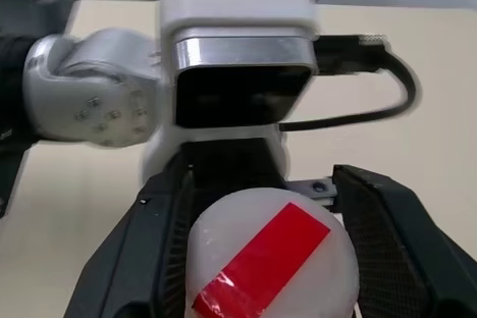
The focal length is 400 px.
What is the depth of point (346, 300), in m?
0.074
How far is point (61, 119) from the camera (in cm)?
21.6
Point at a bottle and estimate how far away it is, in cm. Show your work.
Pixel: (272, 277)
Edges: (186, 285), (358, 285)
Span in pixels = 358 - 186 = 172 px
Physical span ≈ 3.3 cm
Depth = focal length · physical span / span in pixels = 400 · 3.3 / 172 = 7.7 cm
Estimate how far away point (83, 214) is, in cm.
30.9
